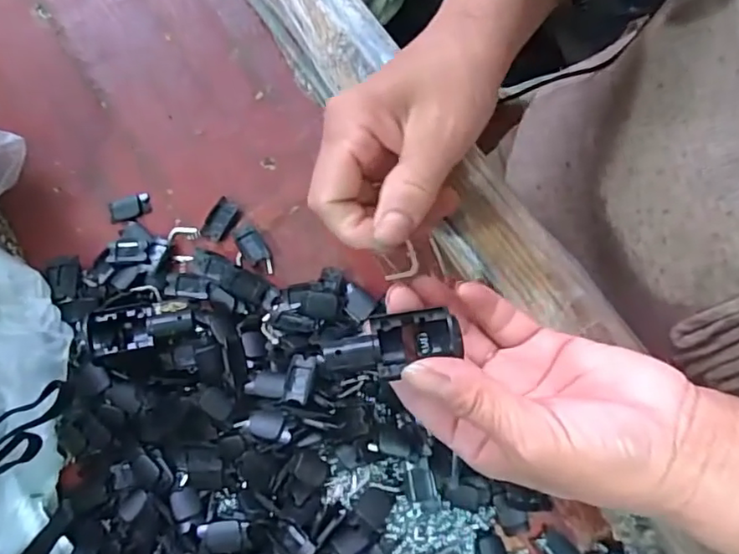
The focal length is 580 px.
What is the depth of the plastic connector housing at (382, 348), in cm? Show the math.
Edges: (319, 356), (461, 337)
True size ≈ 5.7 cm
Size in the image = √((461 - 319)² + (356 - 337)²) = 143 px
Distance from the camera = focal length · true size / size in the image = 580 · 5.7 / 143 = 23.1 cm
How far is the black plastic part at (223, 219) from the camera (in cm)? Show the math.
Edges: (234, 202), (207, 238)
True size ≈ 2.5 cm
Size in the image = √((234 - 207)² + (238 - 202)²) = 45 px
Distance from the camera = focal length · true size / size in the image = 580 · 2.5 / 45 = 32.2 cm
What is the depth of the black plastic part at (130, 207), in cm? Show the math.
Edges: (109, 213), (150, 203)
True size ≈ 2.4 cm
Size in the image = √((150 - 109)² + (213 - 203)²) = 42 px
Distance from the camera = focal length · true size / size in the image = 580 · 2.4 / 42 = 33.1 cm
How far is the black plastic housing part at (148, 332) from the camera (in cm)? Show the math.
Edges: (86, 337), (194, 317)
True size ≈ 5.6 cm
Size in the image = √((194 - 86)² + (337 - 317)²) = 110 px
Distance from the camera = focal length · true size / size in the image = 580 · 5.6 / 110 = 29.5 cm
